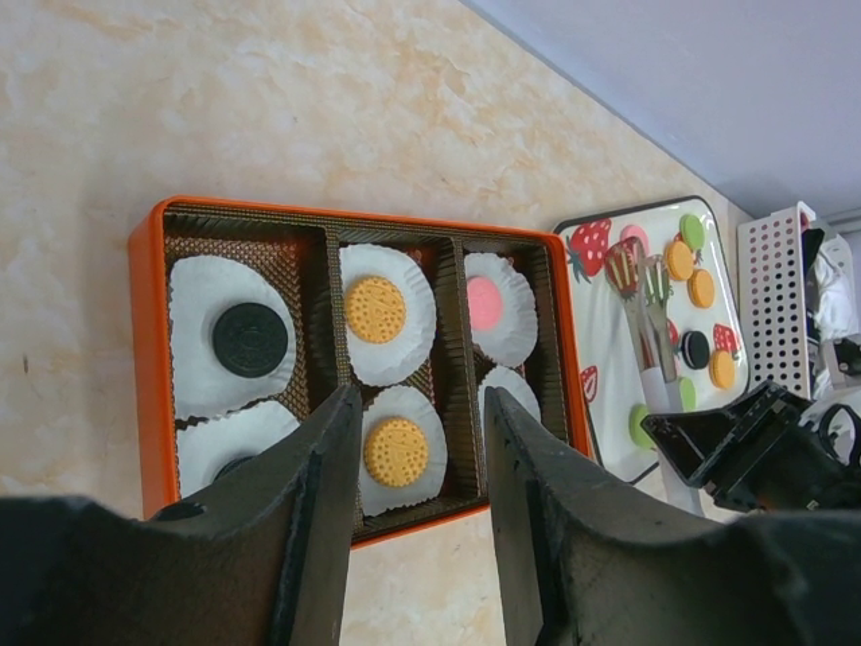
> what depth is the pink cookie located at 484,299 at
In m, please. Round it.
0.48 metres.
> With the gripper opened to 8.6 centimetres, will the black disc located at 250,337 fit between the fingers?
Yes.
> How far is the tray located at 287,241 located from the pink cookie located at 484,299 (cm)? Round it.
18 centimetres.
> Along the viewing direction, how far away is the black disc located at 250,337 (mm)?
354 millimetres.
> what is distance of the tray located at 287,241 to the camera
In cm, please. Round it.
38 centimetres.
